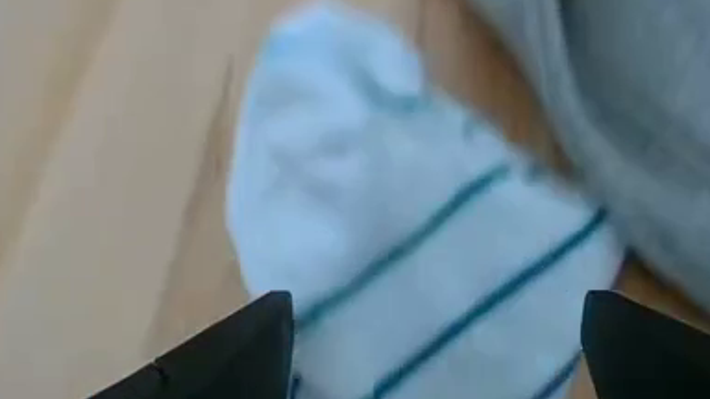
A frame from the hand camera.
- depth separation point (306, 290) to point (254, 2): 0.057 meters
- depth at point (677, 54): 0.137 meters
- point (402, 180) range from camera: 0.137 meters
- farther from viewpoint point (685, 211) vs point (607, 21): Point (607, 21)
- estimated depth of point (697, 13): 0.140 meters
